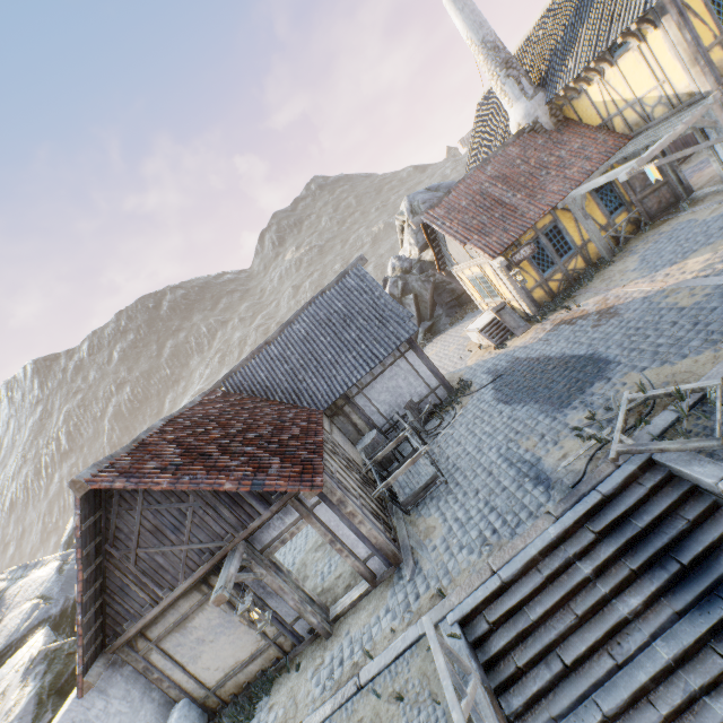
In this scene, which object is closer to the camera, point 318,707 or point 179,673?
point 318,707

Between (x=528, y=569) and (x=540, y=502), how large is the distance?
129cm

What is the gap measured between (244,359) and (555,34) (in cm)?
1740

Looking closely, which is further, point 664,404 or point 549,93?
point 549,93

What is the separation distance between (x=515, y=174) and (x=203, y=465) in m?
14.8

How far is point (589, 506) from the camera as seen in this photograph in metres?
6.16

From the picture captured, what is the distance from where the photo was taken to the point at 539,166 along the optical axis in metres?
13.9

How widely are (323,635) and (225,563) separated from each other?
9.49ft

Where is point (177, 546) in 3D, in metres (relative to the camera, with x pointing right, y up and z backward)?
(-3.72, -3.74, -7.32)

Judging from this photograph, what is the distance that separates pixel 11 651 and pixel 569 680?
63.8 feet

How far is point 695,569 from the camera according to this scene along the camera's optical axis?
529 cm

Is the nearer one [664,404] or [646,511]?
[646,511]

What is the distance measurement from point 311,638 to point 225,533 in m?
3.28

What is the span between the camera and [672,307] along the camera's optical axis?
881 cm

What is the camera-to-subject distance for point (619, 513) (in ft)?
19.5

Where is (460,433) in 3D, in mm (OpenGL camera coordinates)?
(3001, -2178, -10977)

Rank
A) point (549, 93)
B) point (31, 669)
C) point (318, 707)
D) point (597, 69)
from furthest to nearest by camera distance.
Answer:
1. point (549, 93)
2. point (597, 69)
3. point (31, 669)
4. point (318, 707)

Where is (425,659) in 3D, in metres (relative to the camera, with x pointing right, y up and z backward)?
(1.07, -4.97, -6.04)

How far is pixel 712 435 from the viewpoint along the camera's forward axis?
18.8 ft

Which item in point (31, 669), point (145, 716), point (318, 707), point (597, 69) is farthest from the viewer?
point (597, 69)

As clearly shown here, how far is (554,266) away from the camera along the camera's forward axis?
13516 millimetres

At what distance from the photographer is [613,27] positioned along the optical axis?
10.7 meters

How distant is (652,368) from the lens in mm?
7691
